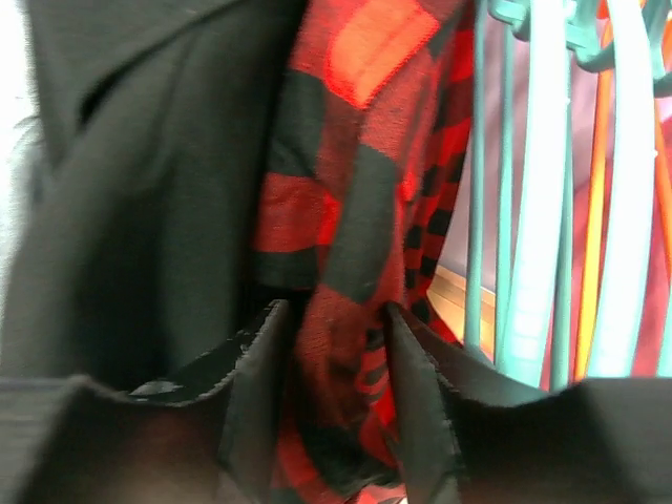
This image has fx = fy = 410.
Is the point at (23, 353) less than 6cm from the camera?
no
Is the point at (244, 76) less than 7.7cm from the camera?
no
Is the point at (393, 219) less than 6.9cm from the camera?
no
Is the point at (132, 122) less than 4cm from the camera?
no
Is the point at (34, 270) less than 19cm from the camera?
yes
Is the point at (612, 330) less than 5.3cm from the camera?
no
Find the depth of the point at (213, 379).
It's 7.9cm away.
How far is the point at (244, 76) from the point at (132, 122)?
It comes to 3.6cm.
